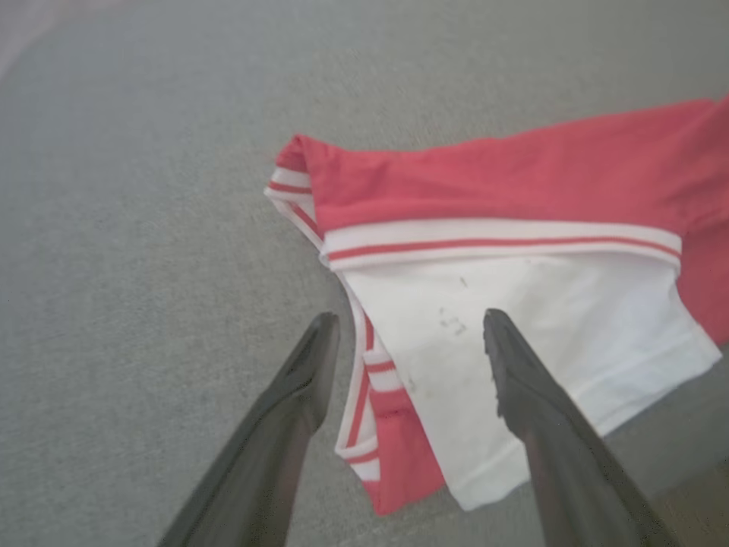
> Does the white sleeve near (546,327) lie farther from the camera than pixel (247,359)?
nope
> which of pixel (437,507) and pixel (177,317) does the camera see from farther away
pixel (177,317)
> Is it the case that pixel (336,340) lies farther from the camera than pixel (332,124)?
nope
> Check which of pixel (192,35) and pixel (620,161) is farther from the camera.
pixel (192,35)
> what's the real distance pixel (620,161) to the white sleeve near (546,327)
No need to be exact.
roughly 0.10 m
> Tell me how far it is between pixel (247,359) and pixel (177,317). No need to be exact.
roughly 0.04 m
